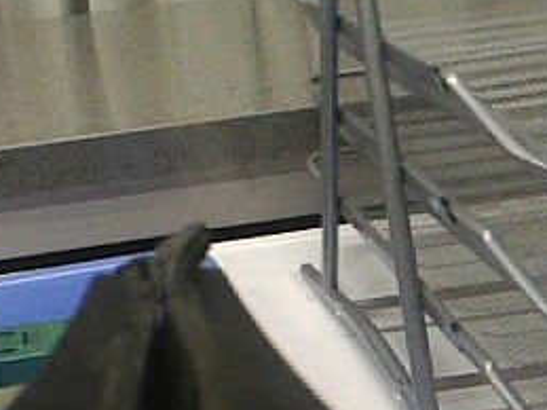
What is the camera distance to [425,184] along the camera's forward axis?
0.47 metres

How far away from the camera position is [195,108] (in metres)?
0.78

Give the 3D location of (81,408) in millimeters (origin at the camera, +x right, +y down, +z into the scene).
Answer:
(-16, 17, 87)

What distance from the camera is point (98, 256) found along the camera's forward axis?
0.78 metres

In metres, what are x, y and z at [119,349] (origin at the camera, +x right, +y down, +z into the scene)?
(-0.015, 0.014, 0.099)

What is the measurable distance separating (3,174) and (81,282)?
0.12 m

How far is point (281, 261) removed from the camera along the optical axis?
2.415 feet

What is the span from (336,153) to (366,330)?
102 mm

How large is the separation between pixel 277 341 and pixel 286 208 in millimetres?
179

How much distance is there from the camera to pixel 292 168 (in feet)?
2.56

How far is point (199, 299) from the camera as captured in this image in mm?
111

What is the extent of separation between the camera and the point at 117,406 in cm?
8.8

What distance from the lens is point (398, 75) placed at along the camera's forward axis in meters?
0.48

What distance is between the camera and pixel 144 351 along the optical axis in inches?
4.02

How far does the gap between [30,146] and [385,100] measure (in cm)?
33.0

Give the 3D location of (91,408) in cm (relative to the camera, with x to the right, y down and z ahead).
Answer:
(-1.5, 1.7, 8.7)
